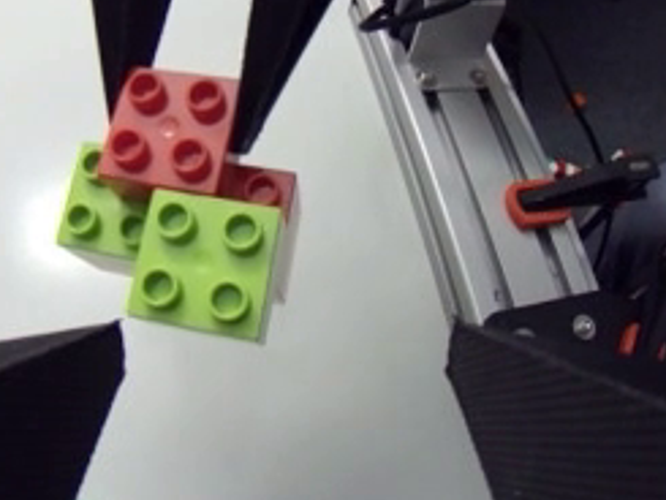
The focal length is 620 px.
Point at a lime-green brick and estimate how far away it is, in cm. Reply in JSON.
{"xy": [210, 237], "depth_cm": 14.1}
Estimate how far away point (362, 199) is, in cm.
38.8
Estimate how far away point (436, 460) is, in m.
0.300
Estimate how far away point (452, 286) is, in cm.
34.1
